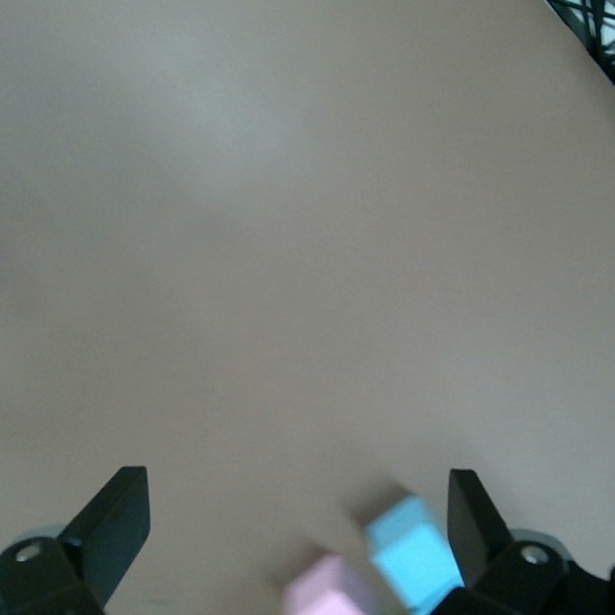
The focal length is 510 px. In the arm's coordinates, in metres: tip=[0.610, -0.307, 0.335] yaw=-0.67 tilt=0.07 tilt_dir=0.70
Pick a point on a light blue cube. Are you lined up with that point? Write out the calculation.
Light blue cube: at (411, 559)
Going straight down, the gripper lands at: (315, 361)
Error right in the picture ≈ 0.083 m
Error up in the picture ≈ -0.173 m
Picture right, in the arm's axes = (cos(yaw), sin(yaw)) = (cos(-0.67), sin(-0.67)) = (0.784, -0.621)
Picture up, in the arm's axes = (-sin(yaw), cos(yaw)) = (0.621, 0.784)
Move = error right × picture right + error up × picture up = 0.083 × (0.784, -0.621) + (-0.173) × (0.621, 0.784) = (-0.042, -0.187) m
Goal = tip + move = (0.610, -0.307) + (-0.042, -0.187) = (0.568, -0.494) m
Distance to move = √((-0.042)² + (-0.187)²) = 0.192 m
Lined up (within 0.02 m)? 0.192 ≥ 0.02, so no
